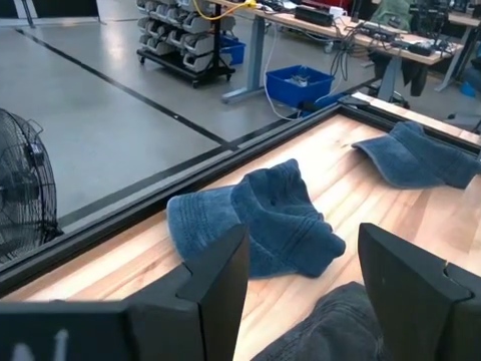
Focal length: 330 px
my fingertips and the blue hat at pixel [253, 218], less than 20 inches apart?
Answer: Yes
